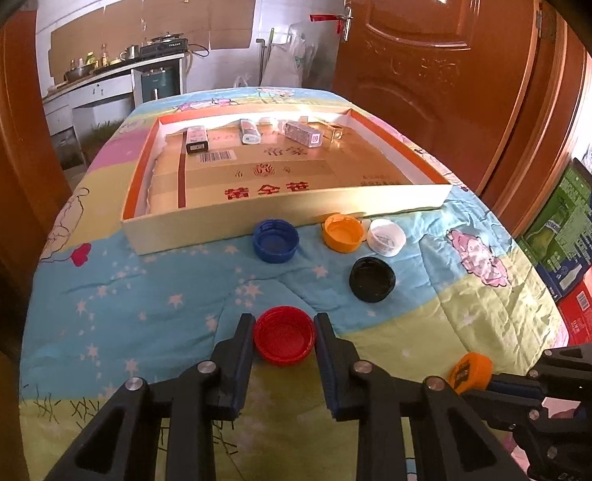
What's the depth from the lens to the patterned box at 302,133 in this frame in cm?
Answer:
27.3 centimetres
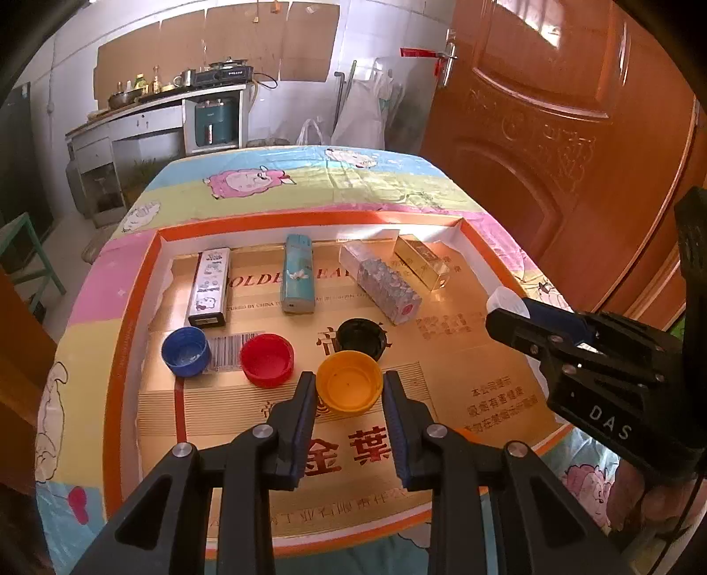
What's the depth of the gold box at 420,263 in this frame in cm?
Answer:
22.5 centimetres
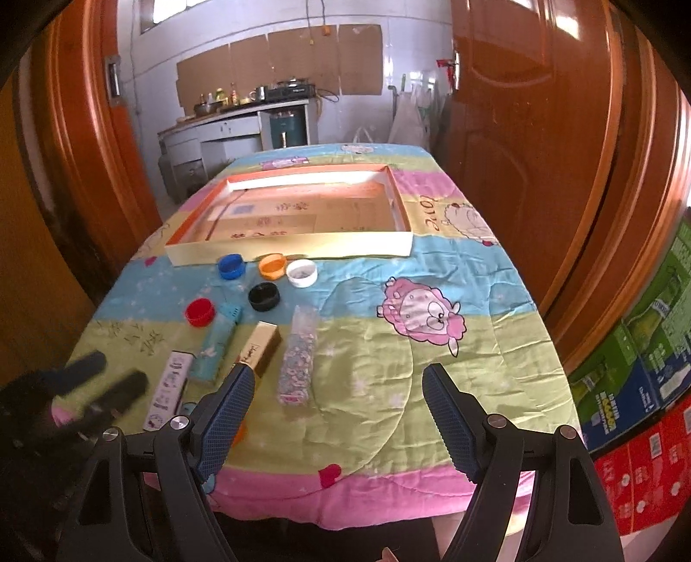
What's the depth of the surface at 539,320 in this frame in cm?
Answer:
21.4 centimetres
